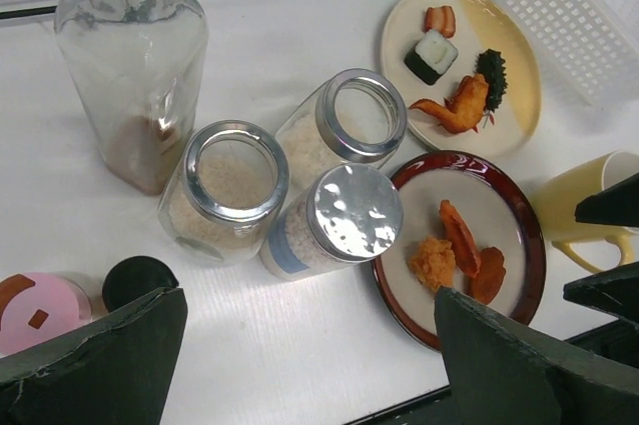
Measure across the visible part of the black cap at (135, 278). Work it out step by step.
Real span ~ 3.8 cm
Endpoints: (102, 291), (168, 267)
Span in the image = sqrt((168 - 102)**2 + (291 - 267)**2) = 70 px
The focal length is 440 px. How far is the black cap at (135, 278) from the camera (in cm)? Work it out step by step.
Depth = focal length * real span / span in the image = 440 * 3.8 / 70 = 23.9 cm
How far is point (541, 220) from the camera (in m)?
0.46
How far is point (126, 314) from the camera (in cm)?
11.2
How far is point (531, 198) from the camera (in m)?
0.48
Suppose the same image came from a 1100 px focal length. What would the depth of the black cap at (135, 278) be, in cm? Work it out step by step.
Depth = focal length * real span / span in the image = 1100 * 3.8 / 70 = 59.7 cm
